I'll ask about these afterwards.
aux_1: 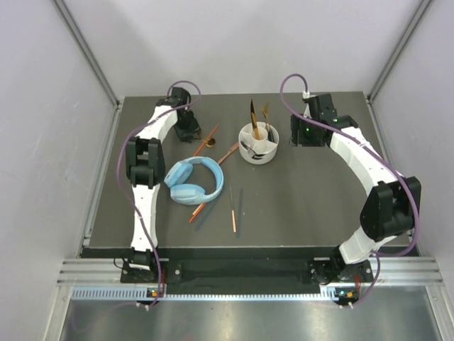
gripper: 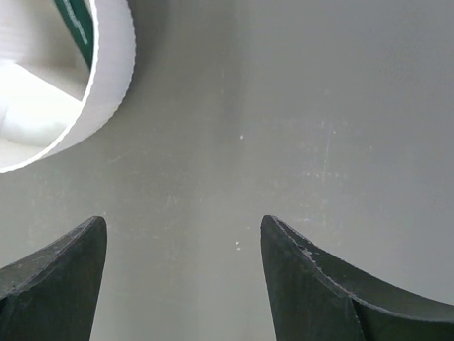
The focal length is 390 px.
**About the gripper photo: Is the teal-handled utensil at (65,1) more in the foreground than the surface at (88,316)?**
no

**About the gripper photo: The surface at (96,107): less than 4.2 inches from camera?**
no

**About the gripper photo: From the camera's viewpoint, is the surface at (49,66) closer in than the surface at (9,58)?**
no

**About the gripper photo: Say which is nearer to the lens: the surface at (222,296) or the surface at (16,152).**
surface at (16,152)

